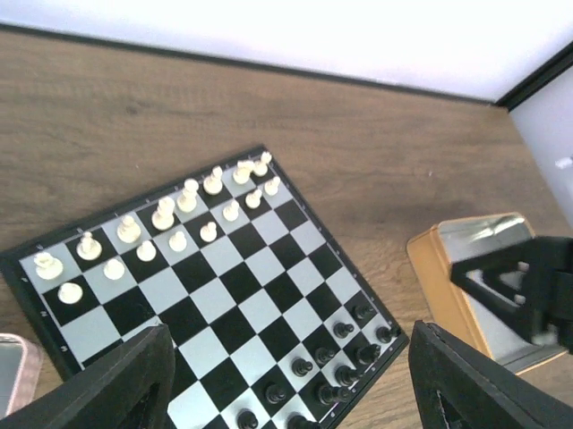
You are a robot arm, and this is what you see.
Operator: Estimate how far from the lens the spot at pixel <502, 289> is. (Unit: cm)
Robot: 28.3cm
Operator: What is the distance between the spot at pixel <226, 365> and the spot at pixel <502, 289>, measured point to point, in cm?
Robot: 24.0cm
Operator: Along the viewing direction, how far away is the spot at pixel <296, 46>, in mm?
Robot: 529mm
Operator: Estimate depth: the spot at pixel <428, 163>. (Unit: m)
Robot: 0.560m
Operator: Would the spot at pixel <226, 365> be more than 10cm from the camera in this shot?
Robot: Yes
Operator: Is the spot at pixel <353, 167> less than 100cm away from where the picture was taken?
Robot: Yes
